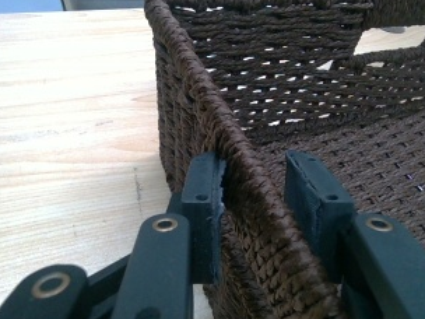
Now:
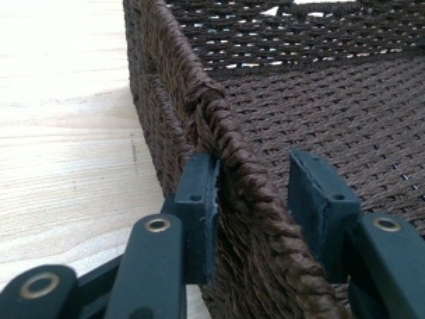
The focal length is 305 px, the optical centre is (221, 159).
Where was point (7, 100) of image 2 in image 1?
[3, 133]
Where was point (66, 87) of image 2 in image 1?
[65, 116]
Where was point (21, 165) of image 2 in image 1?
[18, 208]
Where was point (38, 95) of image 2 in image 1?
[36, 127]
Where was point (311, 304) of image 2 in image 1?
on the gripper
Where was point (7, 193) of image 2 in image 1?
[2, 242]
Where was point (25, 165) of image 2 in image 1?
[22, 208]
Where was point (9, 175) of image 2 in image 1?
[4, 220]
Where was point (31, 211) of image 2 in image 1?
[28, 263]
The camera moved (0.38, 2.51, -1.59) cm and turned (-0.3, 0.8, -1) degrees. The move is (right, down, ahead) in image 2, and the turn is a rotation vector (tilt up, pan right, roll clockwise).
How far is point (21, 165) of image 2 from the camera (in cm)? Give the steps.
Match in image 1: (18, 208)
Lens distortion: small
With the camera's turn undone = (18, 208) rotated by (0.3, -0.8, 1) degrees = (11, 203)
Shift in y = 203 - 165 = 38 px
Pixels from centre = 203 - 159 = 44 px
Depth = (focal length · move down - pixels from centre · move ahead) / shift = (305 · 2.51 - 44 · (-1.59)) / 38 = (765.55 - (-69.96)) / 38 = 835.51 / 38 = 22.0 cm
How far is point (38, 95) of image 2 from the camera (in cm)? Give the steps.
Match in image 1: (36, 127)
Lens distortion: small
With the camera's turn undone = (36, 127) rotated by (0.3, -0.8, 1) degrees = (31, 122)
Shift in y = 122 - 95 = 27 px
Pixels from centre = 122 - 159 = -37 px
Depth = (focal length · move down - pixels from centre · move ahead) / shift = (305 · 2.51 - (-37) · (-1.59)) / 27 = (765.55 - 58.83) / 27 = 706.72 / 27 = 26.2 cm
